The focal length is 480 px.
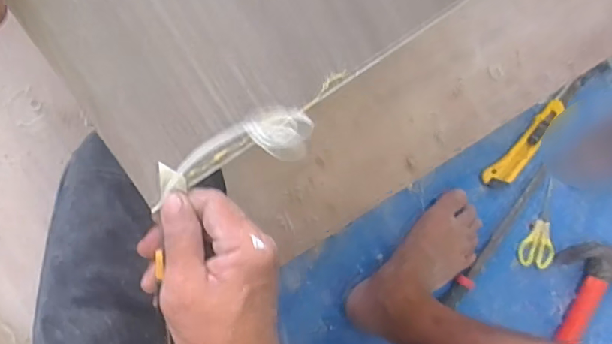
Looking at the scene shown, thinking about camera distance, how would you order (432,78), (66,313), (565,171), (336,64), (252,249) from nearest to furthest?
1. (252,249)
2. (336,64)
3. (66,313)
4. (432,78)
5. (565,171)

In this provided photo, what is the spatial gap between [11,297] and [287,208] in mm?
354

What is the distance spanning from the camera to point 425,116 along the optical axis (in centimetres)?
62.1

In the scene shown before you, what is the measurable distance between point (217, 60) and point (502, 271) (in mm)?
578

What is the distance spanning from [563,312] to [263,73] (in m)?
0.645

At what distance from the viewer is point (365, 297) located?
0.640 m

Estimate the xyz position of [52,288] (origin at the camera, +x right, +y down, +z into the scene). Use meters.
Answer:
(-0.217, 0.100, 0.383)

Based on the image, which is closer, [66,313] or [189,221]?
[189,221]

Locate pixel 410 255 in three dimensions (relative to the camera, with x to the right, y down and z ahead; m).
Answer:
(0.126, 0.104, 0.633)

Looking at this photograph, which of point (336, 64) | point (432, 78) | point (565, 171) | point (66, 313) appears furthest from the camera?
point (565, 171)

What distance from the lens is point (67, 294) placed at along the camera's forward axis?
36.9 cm

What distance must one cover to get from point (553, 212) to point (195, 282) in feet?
1.982

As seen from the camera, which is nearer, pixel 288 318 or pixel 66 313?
pixel 66 313

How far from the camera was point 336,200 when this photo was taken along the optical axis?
616 millimetres

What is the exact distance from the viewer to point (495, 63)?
0.636 meters

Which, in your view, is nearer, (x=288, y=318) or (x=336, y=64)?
(x=336, y=64)

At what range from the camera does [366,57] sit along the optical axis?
1.012 ft

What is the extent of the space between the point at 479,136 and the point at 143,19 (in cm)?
50.7

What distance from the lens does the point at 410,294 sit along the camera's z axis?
58.8 centimetres

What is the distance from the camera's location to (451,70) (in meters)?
0.625

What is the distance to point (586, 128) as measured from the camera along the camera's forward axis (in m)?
0.711

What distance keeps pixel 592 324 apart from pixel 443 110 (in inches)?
15.33

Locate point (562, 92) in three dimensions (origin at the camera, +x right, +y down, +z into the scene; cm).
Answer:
(33.9, -10.9, 70.4)
